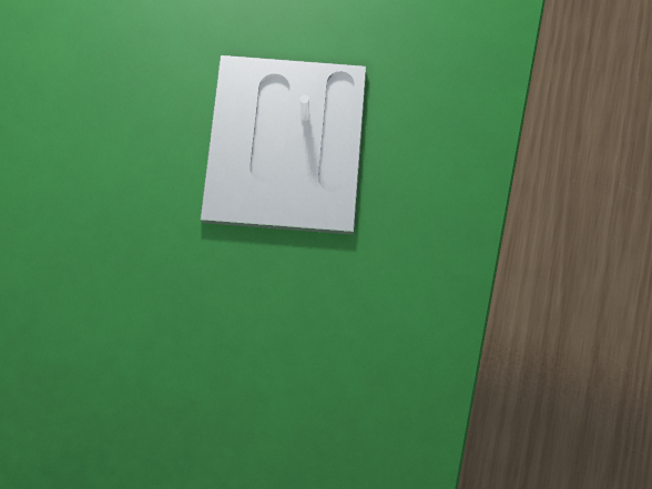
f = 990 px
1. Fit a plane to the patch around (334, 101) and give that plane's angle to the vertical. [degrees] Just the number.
90
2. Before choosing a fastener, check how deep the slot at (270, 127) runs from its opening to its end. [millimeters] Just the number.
5
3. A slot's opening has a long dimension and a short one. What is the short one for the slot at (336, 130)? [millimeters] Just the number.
21
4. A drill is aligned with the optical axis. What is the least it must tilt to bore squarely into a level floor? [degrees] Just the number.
16
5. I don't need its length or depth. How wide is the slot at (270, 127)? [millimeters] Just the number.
23
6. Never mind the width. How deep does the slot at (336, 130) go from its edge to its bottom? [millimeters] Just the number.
5
